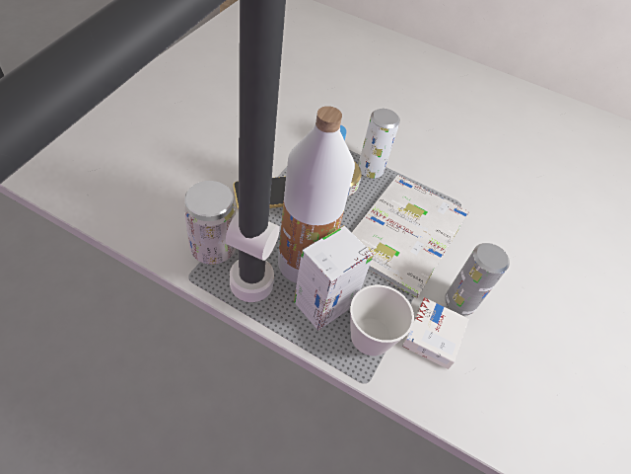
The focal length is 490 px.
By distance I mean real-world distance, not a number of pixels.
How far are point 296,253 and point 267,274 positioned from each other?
0.062 m

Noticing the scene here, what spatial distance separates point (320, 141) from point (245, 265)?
224 millimetres

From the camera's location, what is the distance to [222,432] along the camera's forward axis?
4.211ft

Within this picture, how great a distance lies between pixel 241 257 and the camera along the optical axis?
2.313 ft

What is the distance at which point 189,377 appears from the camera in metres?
1.360

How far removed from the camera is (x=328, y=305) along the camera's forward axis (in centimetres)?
70.2

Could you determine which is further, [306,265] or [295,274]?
[295,274]

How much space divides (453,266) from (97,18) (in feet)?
2.311

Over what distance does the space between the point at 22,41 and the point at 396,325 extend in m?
2.285

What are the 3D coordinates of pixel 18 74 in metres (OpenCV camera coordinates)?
(-0.161, -0.088, 0.262)

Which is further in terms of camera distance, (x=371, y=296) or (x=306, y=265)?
(x=371, y=296)

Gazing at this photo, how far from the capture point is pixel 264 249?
2.169ft

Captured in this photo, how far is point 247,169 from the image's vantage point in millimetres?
561

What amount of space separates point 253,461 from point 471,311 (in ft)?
2.503

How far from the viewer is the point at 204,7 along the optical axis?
335mm

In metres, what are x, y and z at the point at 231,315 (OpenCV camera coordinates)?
(-0.130, 0.121, 0.753)

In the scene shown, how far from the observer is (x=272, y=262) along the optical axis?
0.820m

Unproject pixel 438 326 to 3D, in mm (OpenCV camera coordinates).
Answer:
(187, 136, 754)

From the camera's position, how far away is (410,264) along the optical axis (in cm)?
83.4

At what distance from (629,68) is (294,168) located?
922mm
